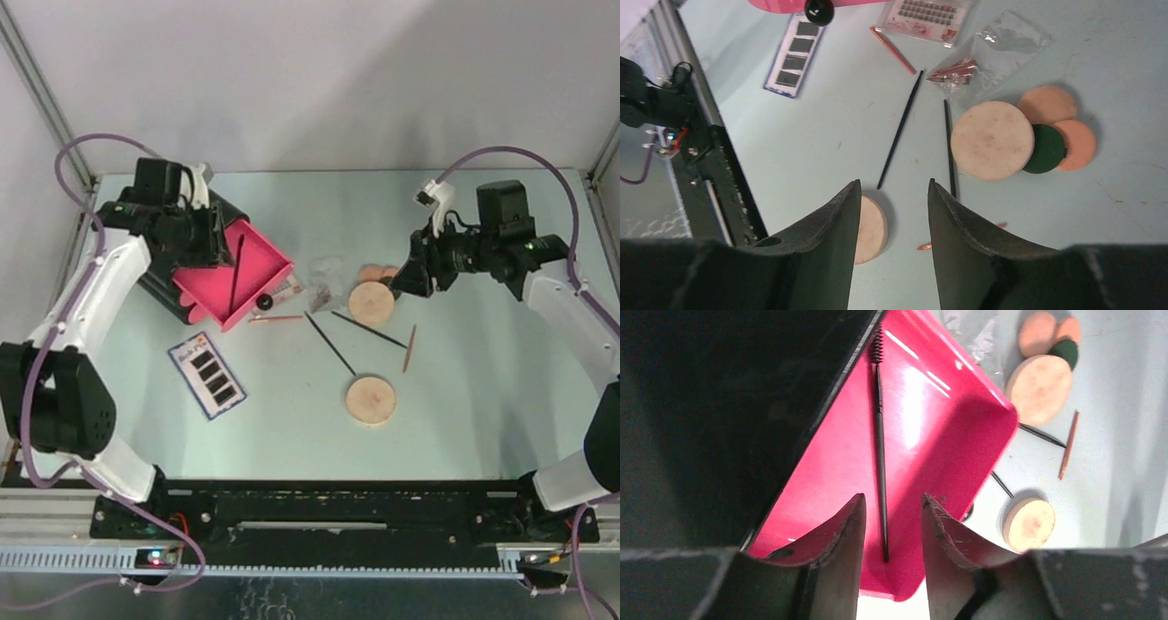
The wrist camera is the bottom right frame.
Query: how far is the thin black brush stick seen at [879, 439] off the gripper centerline, left or right?
Result: 0.4 inches left.
Query: Find the distance between the thin black brush stick seen at [879, 439] and the camera.
Result: 7.6 inches.
